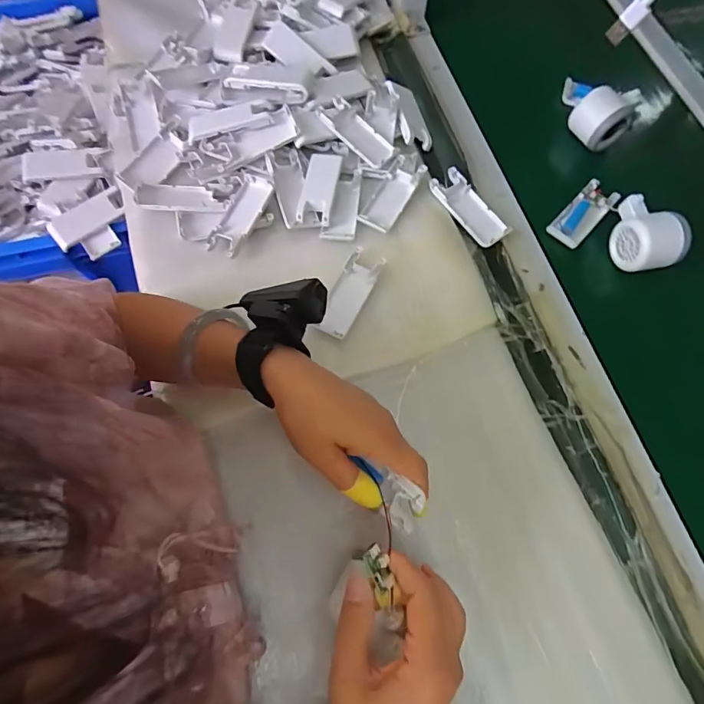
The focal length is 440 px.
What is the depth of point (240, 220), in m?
0.478
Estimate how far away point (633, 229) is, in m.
0.467
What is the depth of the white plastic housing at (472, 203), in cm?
50.7
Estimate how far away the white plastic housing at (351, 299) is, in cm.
45.3
